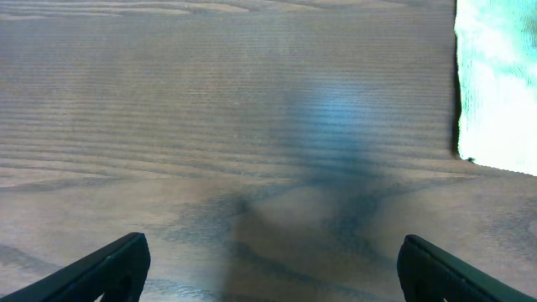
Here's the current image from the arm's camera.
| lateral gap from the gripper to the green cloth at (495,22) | Right 211 mm |
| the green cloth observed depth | 253 mm |
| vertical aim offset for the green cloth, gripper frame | Up 70 mm |
